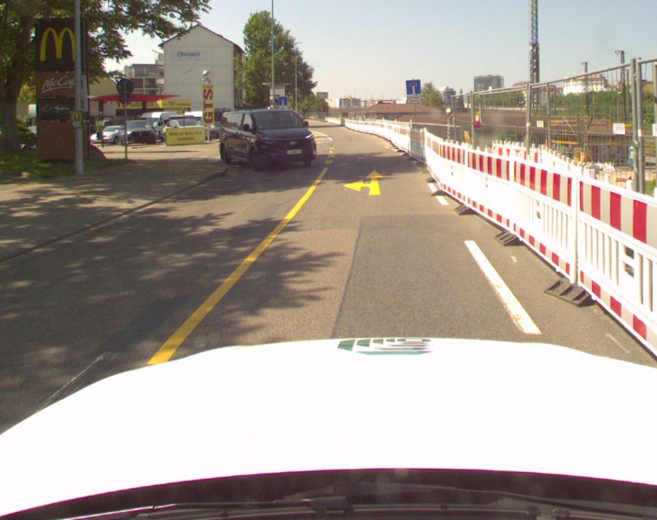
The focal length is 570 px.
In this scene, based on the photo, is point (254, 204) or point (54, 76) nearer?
point (254, 204)

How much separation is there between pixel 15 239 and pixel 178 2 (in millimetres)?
14221

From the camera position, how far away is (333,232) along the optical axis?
26.3 ft

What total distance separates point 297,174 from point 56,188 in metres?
6.00

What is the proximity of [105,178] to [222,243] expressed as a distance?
30.3 ft

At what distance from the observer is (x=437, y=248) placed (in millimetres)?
6715

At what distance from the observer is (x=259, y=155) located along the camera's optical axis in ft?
59.0

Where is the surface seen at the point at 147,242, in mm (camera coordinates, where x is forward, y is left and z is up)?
(8038, 2391, 280)

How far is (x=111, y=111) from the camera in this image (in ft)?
198

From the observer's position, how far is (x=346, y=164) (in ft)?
60.7

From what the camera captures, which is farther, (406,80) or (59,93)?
(406,80)

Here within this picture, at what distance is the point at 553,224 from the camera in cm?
536

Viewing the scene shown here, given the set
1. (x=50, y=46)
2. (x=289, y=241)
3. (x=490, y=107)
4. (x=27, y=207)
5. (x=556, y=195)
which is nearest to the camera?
(x=556, y=195)

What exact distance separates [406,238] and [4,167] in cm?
1345

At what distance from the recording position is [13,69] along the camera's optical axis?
59.4 feet

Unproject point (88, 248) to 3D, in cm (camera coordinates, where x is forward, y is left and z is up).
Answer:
(791, 310, 20)

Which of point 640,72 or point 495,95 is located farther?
point 495,95

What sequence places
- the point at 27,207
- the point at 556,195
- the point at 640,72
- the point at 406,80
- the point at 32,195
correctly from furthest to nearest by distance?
the point at 406,80 > the point at 32,195 > the point at 27,207 > the point at 556,195 > the point at 640,72

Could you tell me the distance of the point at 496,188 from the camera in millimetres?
7528

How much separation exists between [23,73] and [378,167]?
1153cm

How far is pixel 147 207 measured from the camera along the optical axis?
1164 centimetres

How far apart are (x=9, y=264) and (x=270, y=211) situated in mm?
4131

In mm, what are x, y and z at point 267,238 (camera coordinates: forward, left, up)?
(7832, 785, 310)
